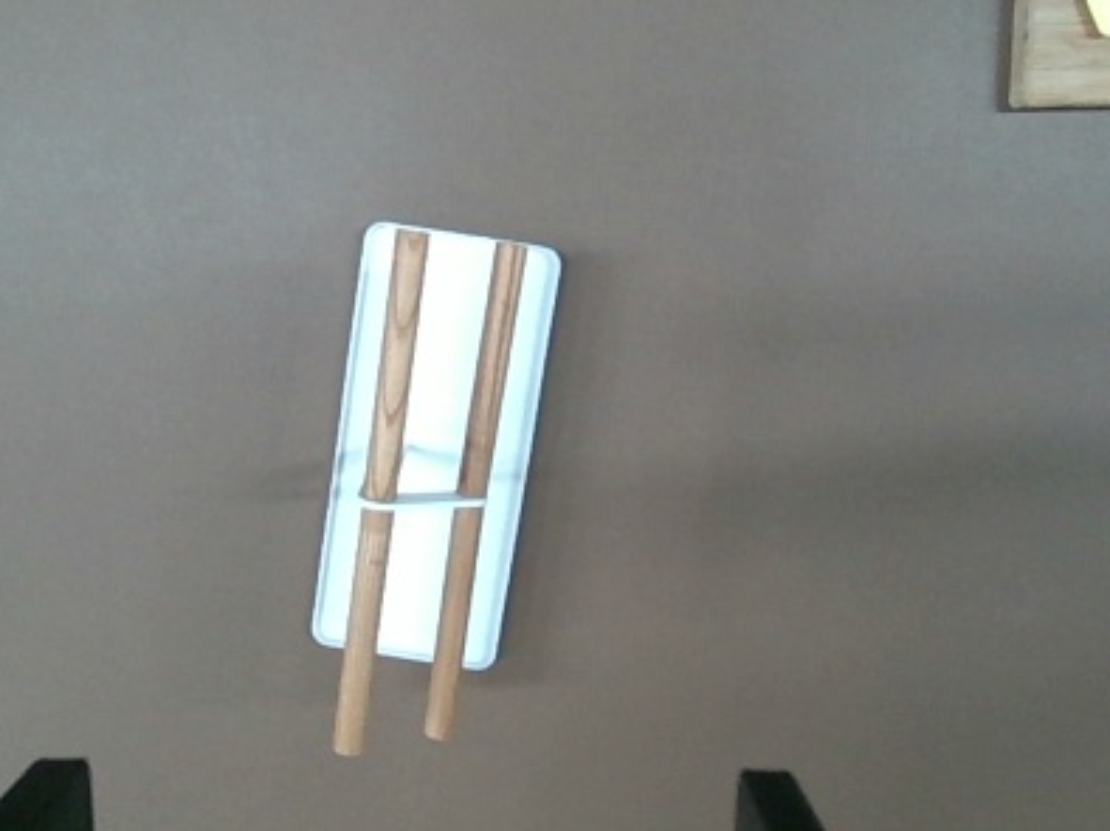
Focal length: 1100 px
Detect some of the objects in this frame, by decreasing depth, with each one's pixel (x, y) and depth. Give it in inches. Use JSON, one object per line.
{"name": "white rectangular tray", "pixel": [454, 283], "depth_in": 21.8}
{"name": "wooden stick", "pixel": [488, 390], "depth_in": 19.6}
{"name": "wooden stick", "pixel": [401, 322], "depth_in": 18.3}

